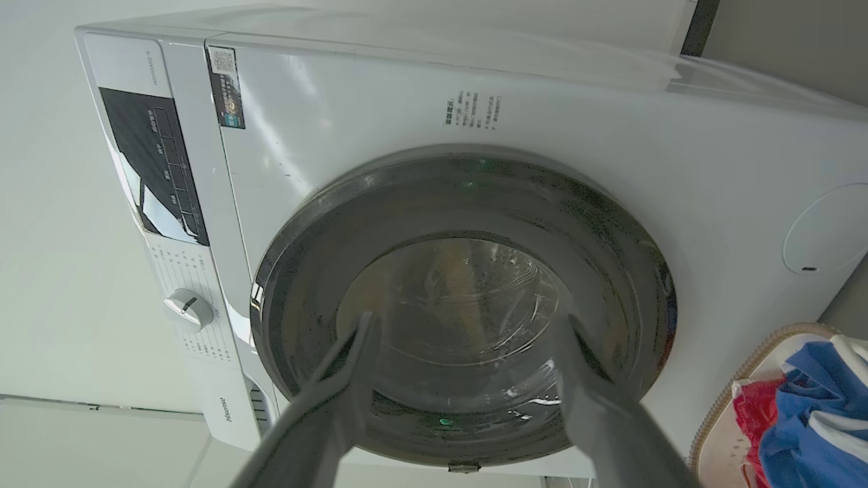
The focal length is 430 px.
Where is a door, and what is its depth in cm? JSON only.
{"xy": [469, 209], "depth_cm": 40.0}
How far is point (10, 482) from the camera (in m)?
1.263
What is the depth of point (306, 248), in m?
0.416
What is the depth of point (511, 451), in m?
0.639
